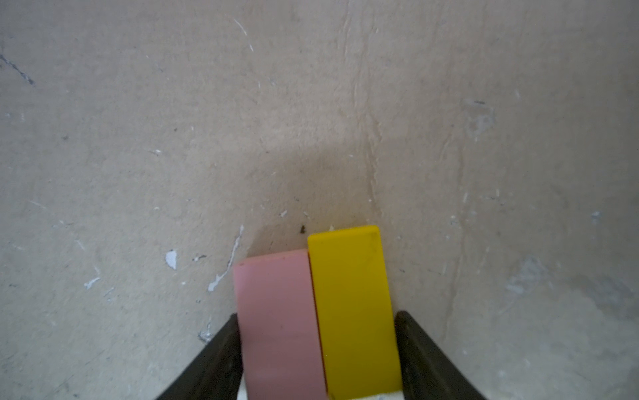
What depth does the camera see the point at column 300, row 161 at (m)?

0.104 meters from the camera.

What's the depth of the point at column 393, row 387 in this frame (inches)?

I'd say 3.2 inches.

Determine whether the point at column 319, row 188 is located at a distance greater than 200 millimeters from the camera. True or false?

false

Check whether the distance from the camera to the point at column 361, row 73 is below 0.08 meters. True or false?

false

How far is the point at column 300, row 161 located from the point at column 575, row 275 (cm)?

Approximately 13.2 centimeters.

